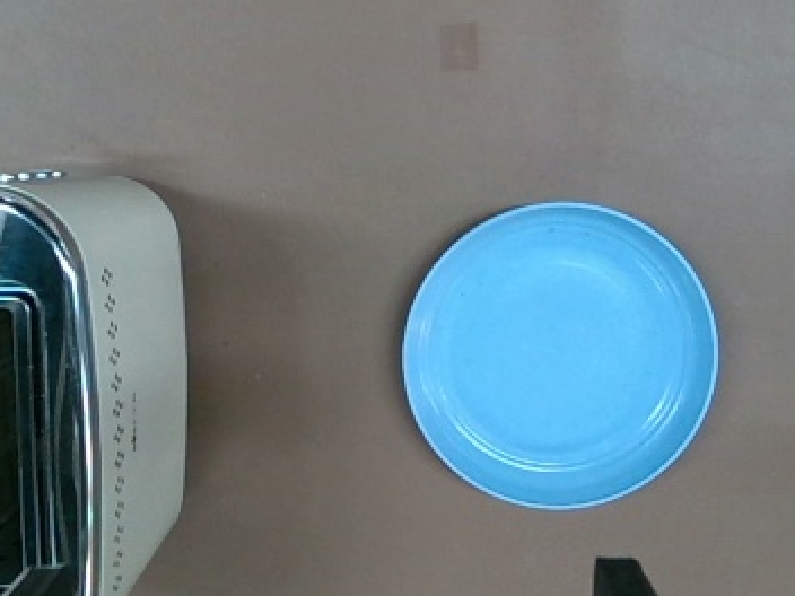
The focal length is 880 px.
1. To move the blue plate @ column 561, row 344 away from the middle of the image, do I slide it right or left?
right
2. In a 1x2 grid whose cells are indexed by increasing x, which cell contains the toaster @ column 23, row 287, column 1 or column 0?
column 0
